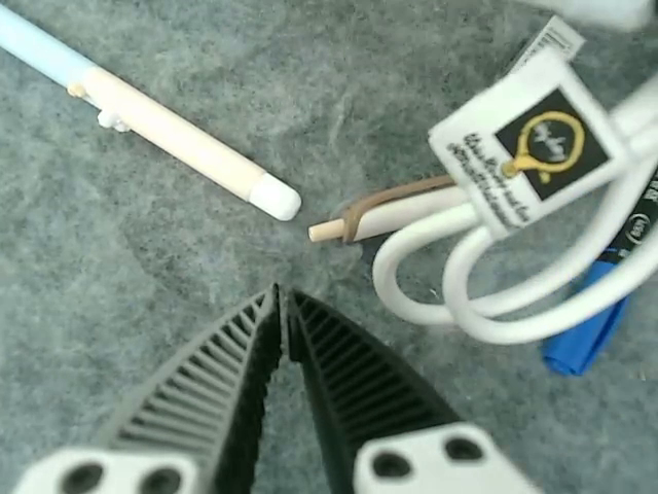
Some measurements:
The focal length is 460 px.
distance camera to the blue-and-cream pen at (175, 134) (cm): 18.0
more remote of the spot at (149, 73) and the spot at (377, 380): spot at (149, 73)
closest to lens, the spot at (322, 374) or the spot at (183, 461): spot at (183, 461)
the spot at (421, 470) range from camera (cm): 6.8
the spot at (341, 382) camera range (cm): 9.5
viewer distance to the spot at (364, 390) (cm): 9.1
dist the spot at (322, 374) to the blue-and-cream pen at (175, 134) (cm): 12.4
